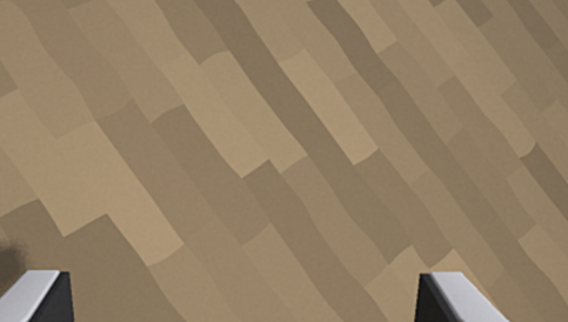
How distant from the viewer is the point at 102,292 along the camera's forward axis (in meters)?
0.39

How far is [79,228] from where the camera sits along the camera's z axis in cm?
40.2

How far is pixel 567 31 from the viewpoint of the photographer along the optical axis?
0.70 m

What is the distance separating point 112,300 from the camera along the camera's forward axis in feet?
1.29

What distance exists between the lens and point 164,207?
1.416 feet

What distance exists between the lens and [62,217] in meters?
0.40

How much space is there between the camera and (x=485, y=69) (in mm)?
623

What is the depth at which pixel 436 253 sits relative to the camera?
51.6cm

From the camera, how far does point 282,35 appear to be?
21.01 inches
